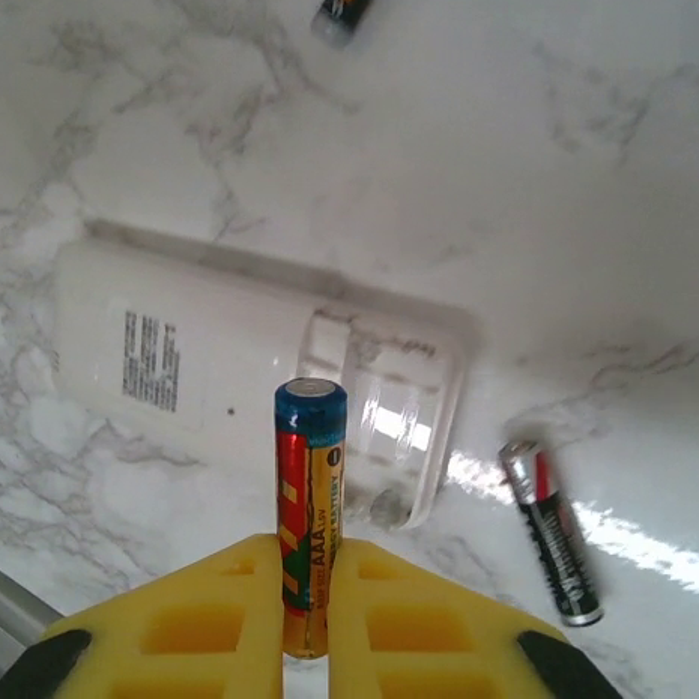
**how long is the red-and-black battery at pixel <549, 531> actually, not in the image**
4 cm

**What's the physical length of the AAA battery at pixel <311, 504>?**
4 cm

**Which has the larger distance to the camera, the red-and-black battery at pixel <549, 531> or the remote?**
the remote

